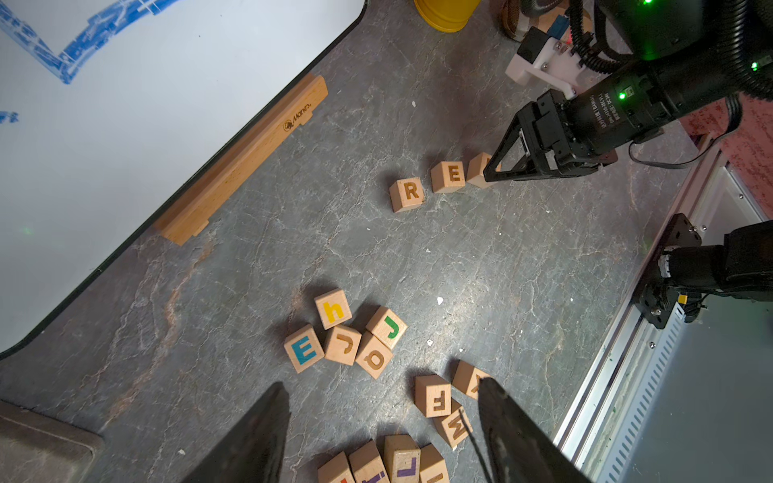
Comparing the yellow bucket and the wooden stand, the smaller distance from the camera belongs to the wooden stand.
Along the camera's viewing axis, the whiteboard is 164 millimeters out.
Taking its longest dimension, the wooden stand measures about 189 millimeters.
